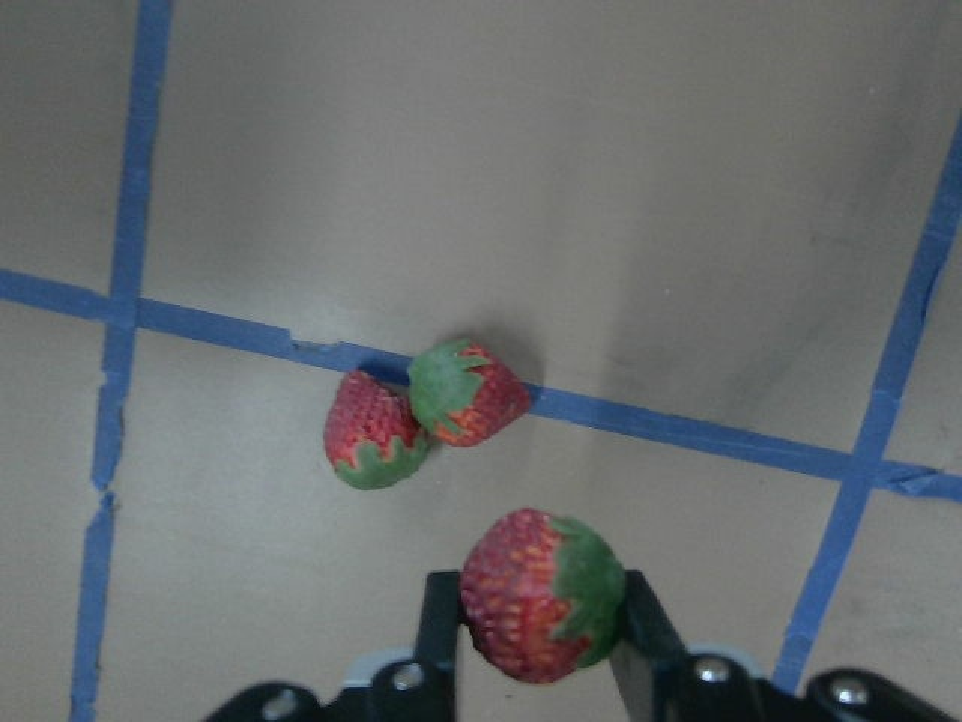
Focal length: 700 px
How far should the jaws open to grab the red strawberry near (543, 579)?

about 3.1 cm

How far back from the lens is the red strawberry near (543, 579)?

about 13.0 cm

